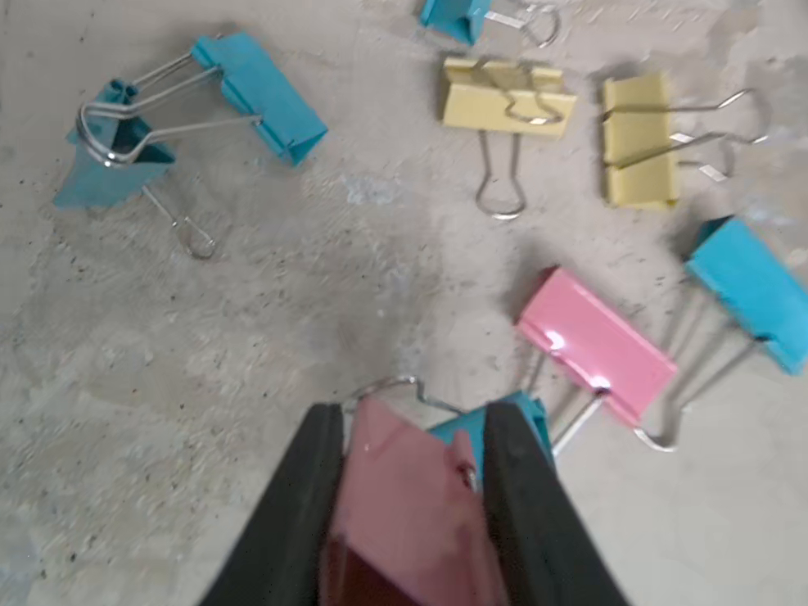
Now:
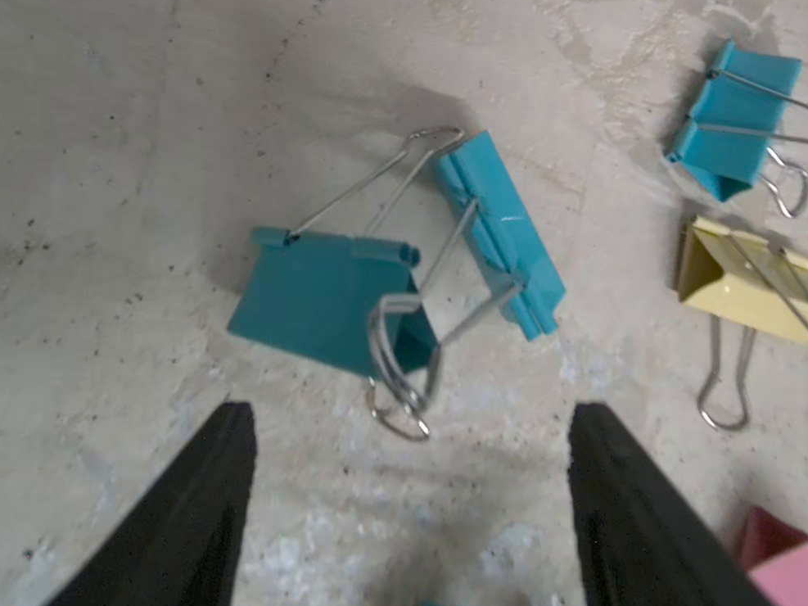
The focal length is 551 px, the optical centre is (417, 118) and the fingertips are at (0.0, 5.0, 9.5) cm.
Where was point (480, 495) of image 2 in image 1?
[288, 298]
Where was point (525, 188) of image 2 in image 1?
[295, 71]
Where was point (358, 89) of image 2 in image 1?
[154, 34]
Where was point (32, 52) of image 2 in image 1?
out of view
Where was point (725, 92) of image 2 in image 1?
out of view
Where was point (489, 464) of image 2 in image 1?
[294, 275]
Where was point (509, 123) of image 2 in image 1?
[281, 31]
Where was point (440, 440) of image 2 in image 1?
[248, 263]
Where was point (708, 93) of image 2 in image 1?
out of view
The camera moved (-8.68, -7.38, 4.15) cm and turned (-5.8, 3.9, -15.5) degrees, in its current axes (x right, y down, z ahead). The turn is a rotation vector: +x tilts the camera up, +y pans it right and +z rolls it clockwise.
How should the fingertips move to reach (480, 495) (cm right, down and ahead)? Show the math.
Same point in image 1: (288, 298)
Lens distortion: small
Without the rotation = (288, 298) rotated by (5.8, -3.9, 15.5) degrees = (216, 196)
Disparity in y = 196 - 495 = -299 px
Pixels from centre = 196 - 118 = 78 px
Depth = (focal length * move down - pixels from centre * move ahead) / disparity = (551 * (-7.38) - 78 * 4.15) / (-299) = (-4066.38 - 323.7) / (-299) = -4390.08 / (-299) = 14.7 cm
Right of the camera: about 1.7 cm
Down from the camera: about 9.4 cm
Offset = (right, down, depth) - fingertips = (1.7, 9.4, 14.7) - (0.0, 5.0, 9.5) = (1.7, 4.4, 5.2) cm
Between the fingers? no
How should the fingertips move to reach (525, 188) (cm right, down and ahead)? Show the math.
Same point in image 1: (295, 71)
Lens distortion: small
Without the rotation = (295, 71) rotated by (5.8, -3.9, 15.5) degrees = (278, -24)
Disparity in x = 278 - 525 = -247 px
Pixels from centre = 278 - 417 = -139 px
Depth = (focal length * move right - pixels from centre * move ahead) / disparity = (551 * (-8.68) - (-139) * 4.15) / (-247) = (-4782.68 - (-576.85)) / (-247) = -4205.83 / (-247) = 17.0 cm
Right of the camera: about 3.3 cm
Down from the camera: about 2.0 cm
Offset = (right, down, depth) - fingertips = (3.3, 2.0, 17.0) - (0.0, 5.0, 9.5) = (3.3, -3.0, 7.5) cm
Between the fingers? no
